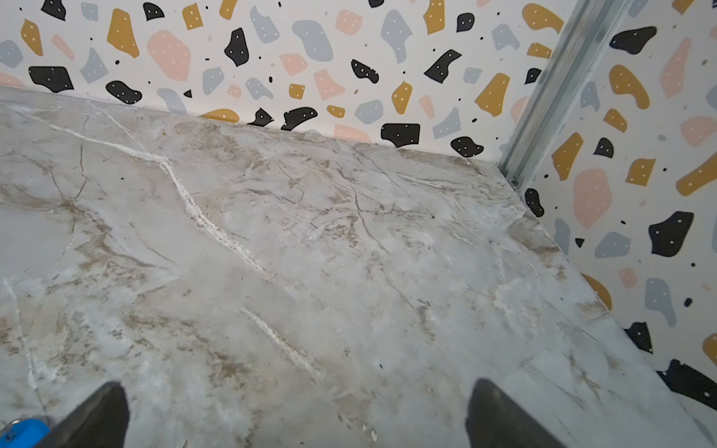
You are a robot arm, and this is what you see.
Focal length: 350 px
quick q: the surface at (x=57, y=215) farther from cam than the surface at (x=397, y=221)? Yes or no?
=> No.
how much farther is the surface at (x=551, y=271) compared to the surface at (x=193, y=328)
Give it in m.
=> 0.145 metres.
How much distance lies between the surface at (x=397, y=221) and the surface at (x=443, y=278), point to point? Give it in m.
=> 0.072 metres.
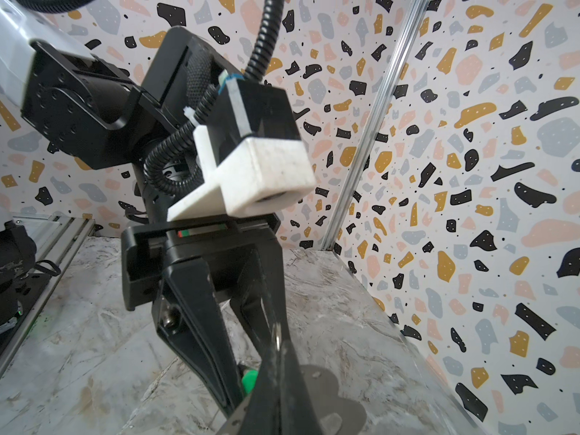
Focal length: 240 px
quick q: the surface at (x=403, y=210) farther from cam than the surface at (x=451, y=181)? Yes or no?
=> Yes.
how much farther is the surface at (x=105, y=204) compared to the surface at (x=544, y=116)
Give it in m.
=> 0.163 metres.
How much distance lies between the surface at (x=105, y=204) and the surface at (x=335, y=337), point to point? Give it in m.
=> 0.639 metres.
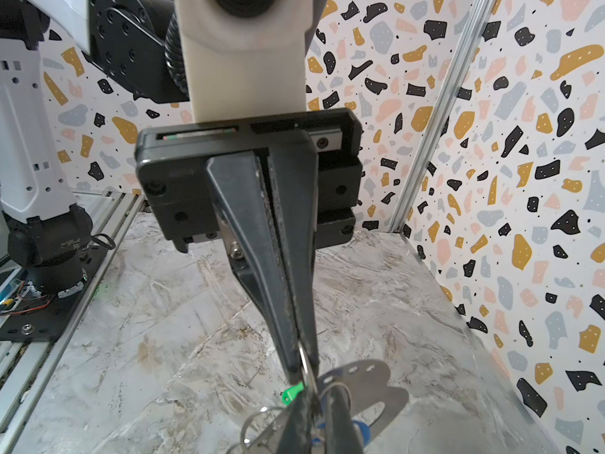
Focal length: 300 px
quick q: the surface at (x=238, y=176) farther from cam than the surface at (x=8, y=407)? Yes or no?
=> No.
How much distance lies between the surface at (x=337, y=126) and the surface at (x=8, y=407), point to point? Give it in m.
=> 0.490 metres.
